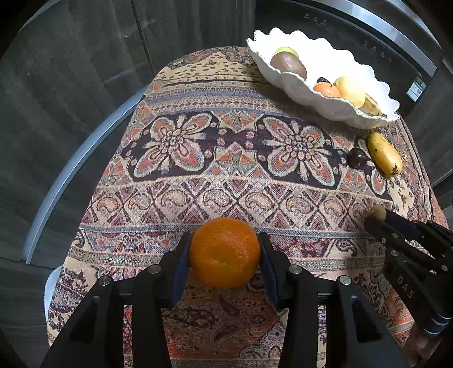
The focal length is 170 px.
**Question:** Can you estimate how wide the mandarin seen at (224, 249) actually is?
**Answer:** 4.2 centimeters

